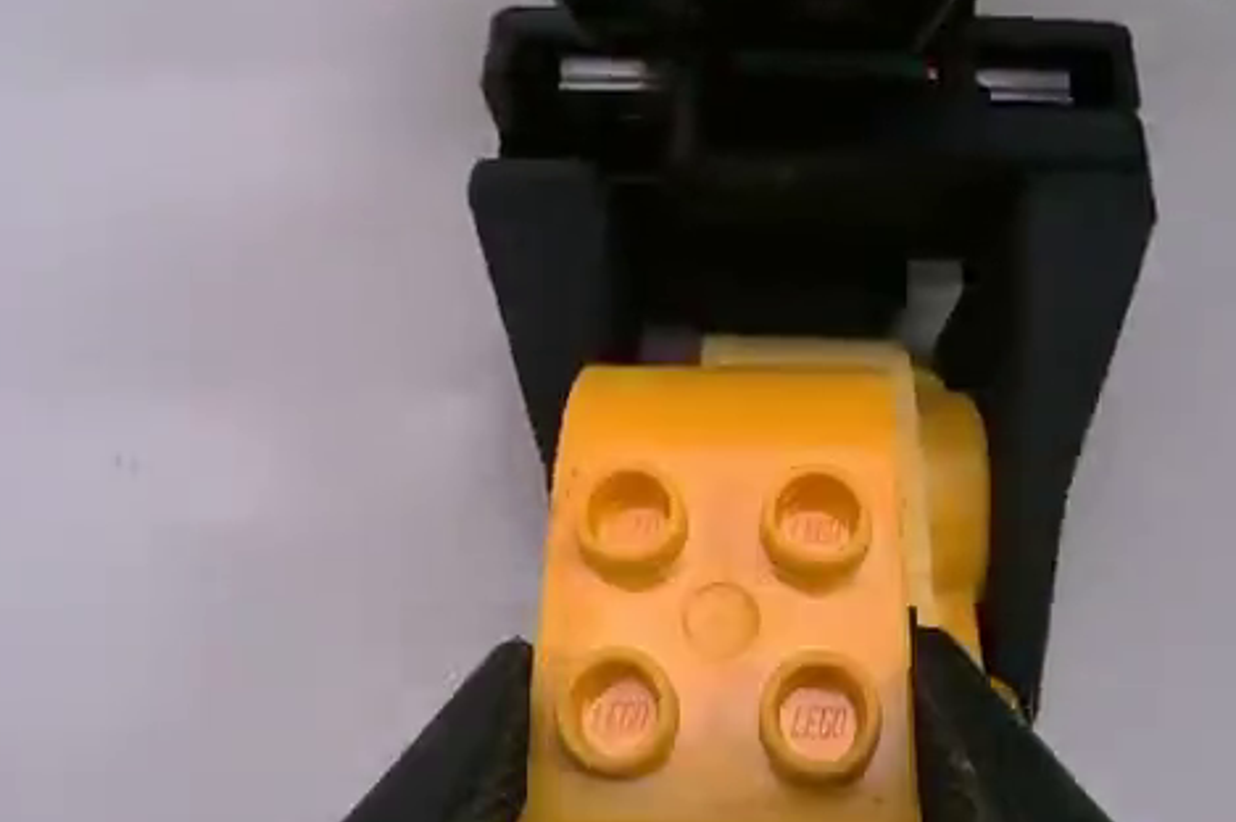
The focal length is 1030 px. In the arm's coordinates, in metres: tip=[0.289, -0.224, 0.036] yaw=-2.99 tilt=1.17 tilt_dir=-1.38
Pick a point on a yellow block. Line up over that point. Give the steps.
Yellow block: at (723, 789)
Going straight down, the gripper lands at: (723, 691)
Gap right in the picture ≈ 0.001 m
Gap up in the picture ≈ -0.011 m
Picture right, in the arm's axes = (cos(yaw), sin(yaw)) = (cos(-2.99), sin(-2.99)) = (-0.989, -0.151)
Picture up, in the arm's axes = (-sin(yaw), cos(yaw)) = (0.151, -0.989)
Move = gap right × picture right + gap up × picture up = 0.001 × (-0.989, -0.151) + (-0.011) × (0.151, -0.989) = (-0.003, 0.011) m
New position = tip + move = (0.289, -0.224) + (-0.003, 0.011) = (0.286, -0.213) m
Distance to move = √((-0.003)² + 0.011²) = 0.011 m
Lined up before the move (within 0.02 m)? 0.011 < 0.02, so yes
